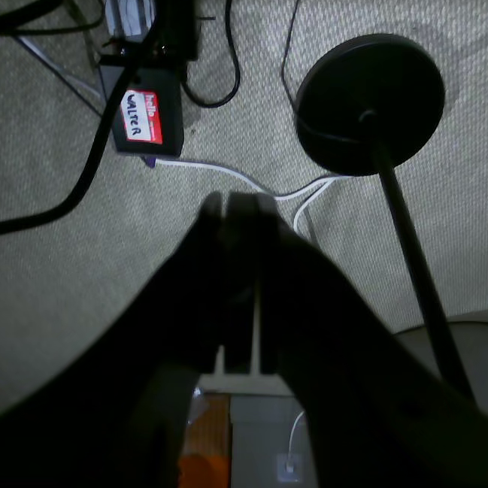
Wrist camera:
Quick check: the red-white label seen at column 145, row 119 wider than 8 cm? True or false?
False

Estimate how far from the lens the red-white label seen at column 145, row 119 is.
I'd say 51.7 cm.

